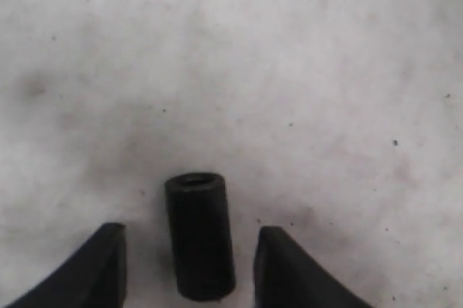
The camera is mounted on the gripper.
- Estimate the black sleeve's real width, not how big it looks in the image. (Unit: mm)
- 16mm.
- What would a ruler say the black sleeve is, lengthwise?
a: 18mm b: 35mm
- b: 35mm
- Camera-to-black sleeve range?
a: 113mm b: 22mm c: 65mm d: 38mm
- a: 113mm
